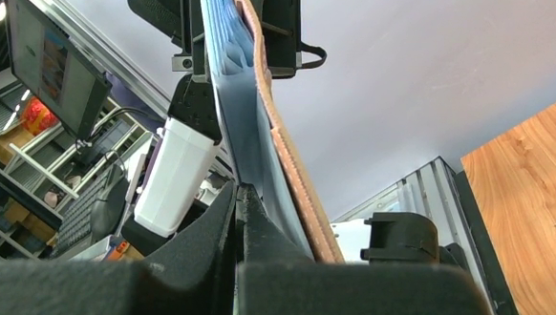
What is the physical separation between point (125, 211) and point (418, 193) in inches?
18.51

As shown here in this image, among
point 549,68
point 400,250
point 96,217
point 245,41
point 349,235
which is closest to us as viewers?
point 245,41

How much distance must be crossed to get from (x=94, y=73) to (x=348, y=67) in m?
0.392

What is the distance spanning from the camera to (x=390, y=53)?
65.0 centimetres

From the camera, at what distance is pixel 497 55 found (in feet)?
2.055

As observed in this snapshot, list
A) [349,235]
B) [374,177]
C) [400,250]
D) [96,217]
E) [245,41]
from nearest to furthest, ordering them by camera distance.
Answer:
1. [245,41]
2. [400,250]
3. [349,235]
4. [96,217]
5. [374,177]

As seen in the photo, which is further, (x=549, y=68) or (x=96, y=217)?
(x=549, y=68)

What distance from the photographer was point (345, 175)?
0.785 meters

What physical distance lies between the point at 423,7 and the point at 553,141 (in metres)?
0.257

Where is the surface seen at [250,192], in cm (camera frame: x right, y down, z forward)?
(-0.9, 1.1, 13.3)

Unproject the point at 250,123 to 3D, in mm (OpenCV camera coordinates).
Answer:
(-8, -10, 124)

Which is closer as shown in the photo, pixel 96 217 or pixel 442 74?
pixel 96 217

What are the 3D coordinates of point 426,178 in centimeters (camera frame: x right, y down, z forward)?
(25.4, 3.6, 71.9)

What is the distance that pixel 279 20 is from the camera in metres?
0.231

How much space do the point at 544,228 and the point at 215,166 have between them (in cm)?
52.0

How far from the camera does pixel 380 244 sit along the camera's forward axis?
441 mm

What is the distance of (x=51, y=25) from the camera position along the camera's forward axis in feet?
1.826

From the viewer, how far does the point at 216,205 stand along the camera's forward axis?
0.395 feet

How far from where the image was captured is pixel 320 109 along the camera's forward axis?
0.719 m

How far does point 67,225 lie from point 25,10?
42.8 centimetres

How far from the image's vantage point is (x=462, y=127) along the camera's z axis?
69.6 cm

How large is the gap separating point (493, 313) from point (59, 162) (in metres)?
4.330

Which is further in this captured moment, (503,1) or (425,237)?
(503,1)
